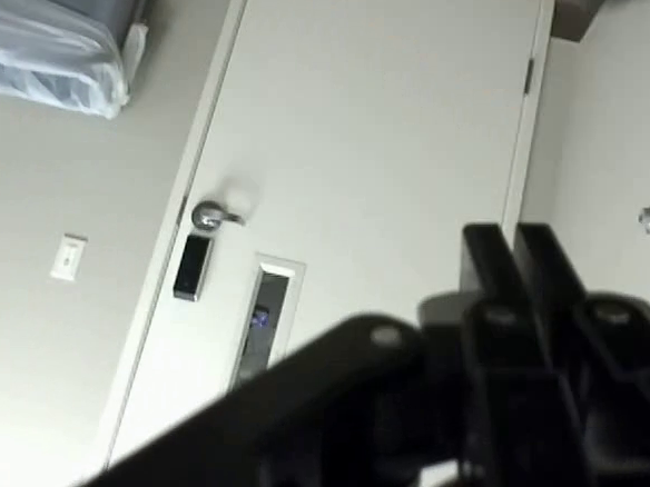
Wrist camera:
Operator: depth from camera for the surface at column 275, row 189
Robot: The camera is 2.04 m from the surface at column 275, row 189.
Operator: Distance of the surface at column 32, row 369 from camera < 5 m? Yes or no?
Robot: yes
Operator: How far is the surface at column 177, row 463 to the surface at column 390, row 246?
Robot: Just about 1.93 m.
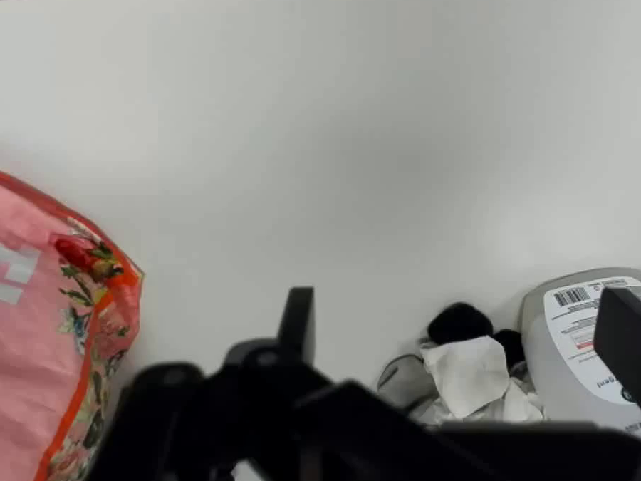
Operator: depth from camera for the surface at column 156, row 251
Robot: The camera is 0.51 m from the surface at column 156, row 251.
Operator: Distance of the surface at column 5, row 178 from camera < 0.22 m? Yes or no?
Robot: no
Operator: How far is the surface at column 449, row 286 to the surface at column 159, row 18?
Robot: Just about 0.37 m.
